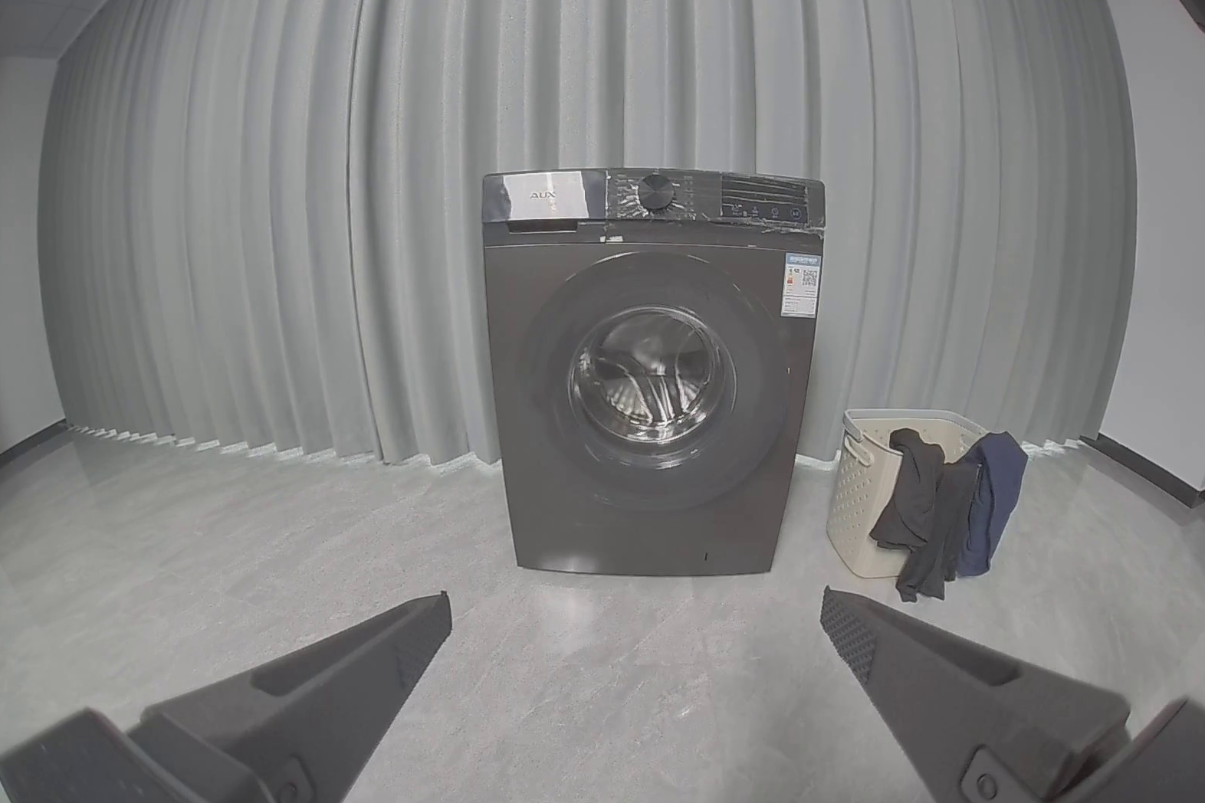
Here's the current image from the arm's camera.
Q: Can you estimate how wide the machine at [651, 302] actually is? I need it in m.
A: 0.580 metres.
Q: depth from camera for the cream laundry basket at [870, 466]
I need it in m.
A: 0.779 metres.
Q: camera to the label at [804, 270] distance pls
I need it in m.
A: 0.633 metres.
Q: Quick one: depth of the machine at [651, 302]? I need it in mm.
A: 644 millimetres.
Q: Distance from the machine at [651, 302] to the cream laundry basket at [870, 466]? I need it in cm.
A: 59.2 centimetres.
